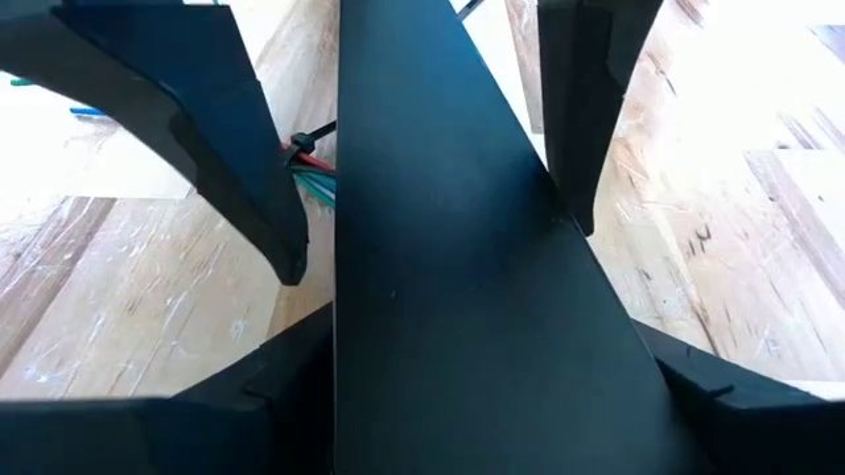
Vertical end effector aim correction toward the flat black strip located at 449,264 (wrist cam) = up
